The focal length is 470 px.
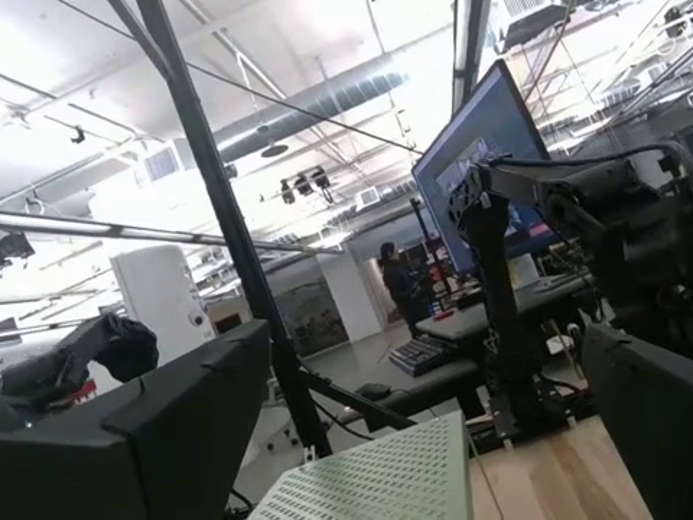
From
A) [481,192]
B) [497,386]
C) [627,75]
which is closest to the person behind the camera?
[481,192]

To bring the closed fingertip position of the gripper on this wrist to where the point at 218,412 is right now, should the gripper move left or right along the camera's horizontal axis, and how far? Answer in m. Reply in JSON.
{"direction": "left", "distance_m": 0.041}

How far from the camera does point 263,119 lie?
152.32 inches

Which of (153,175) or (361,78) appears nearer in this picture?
(361,78)

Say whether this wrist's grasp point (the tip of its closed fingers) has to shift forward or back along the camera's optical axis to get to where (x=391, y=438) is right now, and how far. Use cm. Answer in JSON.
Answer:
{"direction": "forward", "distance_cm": 42.2}

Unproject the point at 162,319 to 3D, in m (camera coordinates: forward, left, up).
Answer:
(4.588, 1.733, -0.569)

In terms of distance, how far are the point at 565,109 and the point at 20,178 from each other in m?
5.13

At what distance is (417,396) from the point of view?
108.8 centimetres

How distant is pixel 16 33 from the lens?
8.625 ft

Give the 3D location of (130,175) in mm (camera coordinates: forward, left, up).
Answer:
(4314, 1904, 750)

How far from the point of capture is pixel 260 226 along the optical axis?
5.29 m

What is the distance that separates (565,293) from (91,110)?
3516 mm

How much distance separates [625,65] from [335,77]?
3.23m

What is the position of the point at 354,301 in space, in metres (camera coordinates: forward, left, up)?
(5.119, -0.099, -0.448)

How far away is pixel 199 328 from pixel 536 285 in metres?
4.01

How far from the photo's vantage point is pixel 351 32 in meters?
3.69

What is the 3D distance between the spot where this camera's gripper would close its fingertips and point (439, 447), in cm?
38.4

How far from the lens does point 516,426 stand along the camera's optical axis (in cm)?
75.0

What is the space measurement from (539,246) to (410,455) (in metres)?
0.80

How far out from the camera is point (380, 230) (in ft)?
17.71

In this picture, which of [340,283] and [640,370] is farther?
[340,283]

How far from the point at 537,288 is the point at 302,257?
160.67 inches

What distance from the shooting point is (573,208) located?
1.333 feet

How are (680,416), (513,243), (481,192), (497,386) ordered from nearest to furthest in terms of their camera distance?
(680,416), (481,192), (497,386), (513,243)

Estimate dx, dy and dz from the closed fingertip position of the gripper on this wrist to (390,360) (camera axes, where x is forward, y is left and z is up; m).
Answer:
(1.450, -0.131, -0.316)

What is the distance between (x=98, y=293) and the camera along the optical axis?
5121mm

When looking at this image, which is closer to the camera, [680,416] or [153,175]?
[680,416]
